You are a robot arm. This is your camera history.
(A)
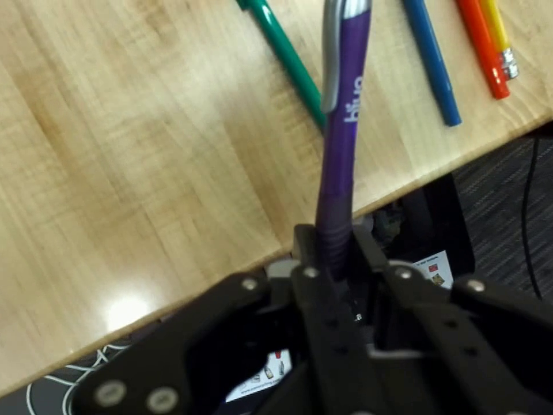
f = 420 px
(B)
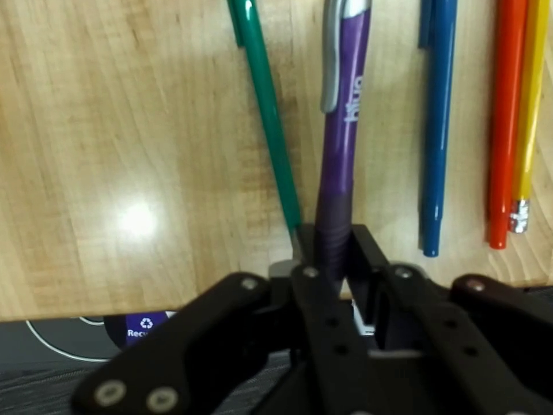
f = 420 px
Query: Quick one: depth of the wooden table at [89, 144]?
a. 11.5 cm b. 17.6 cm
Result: b
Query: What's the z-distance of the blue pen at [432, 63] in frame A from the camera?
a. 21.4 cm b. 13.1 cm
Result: a
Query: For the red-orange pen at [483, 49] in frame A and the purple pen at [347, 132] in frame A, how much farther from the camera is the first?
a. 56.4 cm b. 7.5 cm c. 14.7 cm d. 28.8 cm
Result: b
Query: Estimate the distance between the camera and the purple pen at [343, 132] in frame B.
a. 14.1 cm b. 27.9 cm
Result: a
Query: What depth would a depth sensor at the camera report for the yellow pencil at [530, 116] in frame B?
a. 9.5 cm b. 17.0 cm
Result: b
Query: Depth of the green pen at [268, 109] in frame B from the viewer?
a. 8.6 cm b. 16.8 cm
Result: b
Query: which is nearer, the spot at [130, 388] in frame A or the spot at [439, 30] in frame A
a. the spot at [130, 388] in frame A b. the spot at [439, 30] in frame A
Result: a
